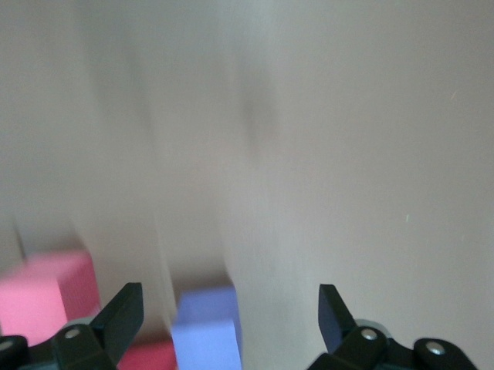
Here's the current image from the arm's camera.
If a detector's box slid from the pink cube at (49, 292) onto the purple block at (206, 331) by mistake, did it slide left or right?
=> right
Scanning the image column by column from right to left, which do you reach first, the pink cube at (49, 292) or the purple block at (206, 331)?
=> the purple block
